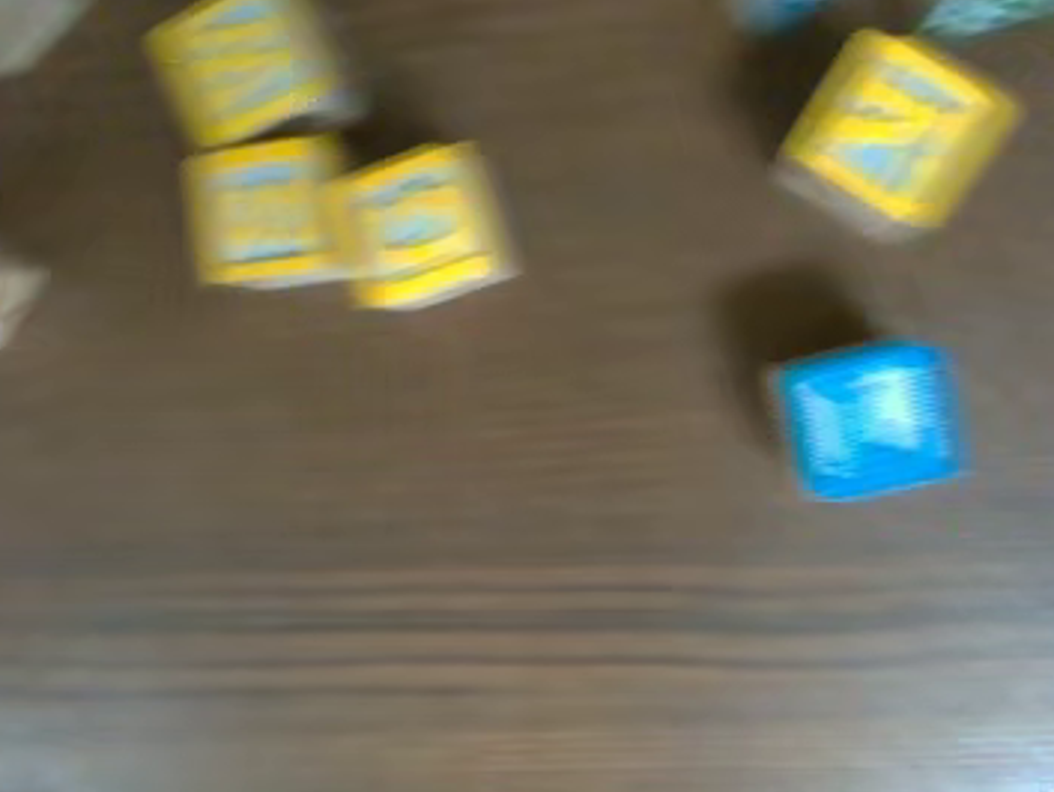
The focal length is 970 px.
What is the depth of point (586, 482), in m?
0.260
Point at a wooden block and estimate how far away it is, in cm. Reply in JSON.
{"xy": [416, 213], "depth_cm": 22.6}
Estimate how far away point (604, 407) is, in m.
0.256
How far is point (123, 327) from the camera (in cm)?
27.6
